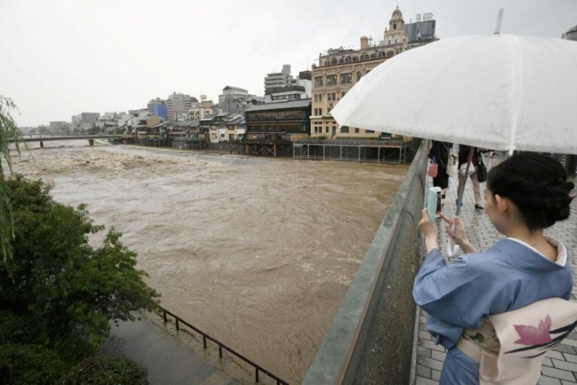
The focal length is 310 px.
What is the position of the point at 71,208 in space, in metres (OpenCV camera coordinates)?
(-5.40, 0.40, 7.68)

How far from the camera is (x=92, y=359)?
225 inches

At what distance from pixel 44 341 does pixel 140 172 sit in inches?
1267

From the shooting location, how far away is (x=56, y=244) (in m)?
6.73

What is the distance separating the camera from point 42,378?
5.18 m

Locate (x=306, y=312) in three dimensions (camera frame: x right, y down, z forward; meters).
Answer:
(0.49, 3.37, 8.69)

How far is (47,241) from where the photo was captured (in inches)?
266

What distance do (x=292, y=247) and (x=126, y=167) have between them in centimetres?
3471

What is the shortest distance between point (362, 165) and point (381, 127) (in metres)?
33.8

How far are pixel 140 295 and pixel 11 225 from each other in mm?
2714

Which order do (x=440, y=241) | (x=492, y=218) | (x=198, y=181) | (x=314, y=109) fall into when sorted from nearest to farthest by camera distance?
(x=492, y=218) < (x=440, y=241) < (x=198, y=181) < (x=314, y=109)

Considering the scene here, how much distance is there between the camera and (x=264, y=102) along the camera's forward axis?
69.6 m

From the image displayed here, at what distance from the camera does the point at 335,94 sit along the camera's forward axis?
42281mm

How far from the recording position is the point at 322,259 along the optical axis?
1152 centimetres

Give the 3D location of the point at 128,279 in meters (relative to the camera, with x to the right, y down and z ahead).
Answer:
(-3.56, 1.94, 6.85)

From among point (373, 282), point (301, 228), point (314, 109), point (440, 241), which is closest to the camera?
point (373, 282)

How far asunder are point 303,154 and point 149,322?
35.5 m

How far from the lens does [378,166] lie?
111 feet

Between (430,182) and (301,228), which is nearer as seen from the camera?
(430,182)

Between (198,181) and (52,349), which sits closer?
(52,349)

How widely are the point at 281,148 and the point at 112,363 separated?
134ft

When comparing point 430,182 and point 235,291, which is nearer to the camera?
point 235,291

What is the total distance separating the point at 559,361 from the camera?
321 cm
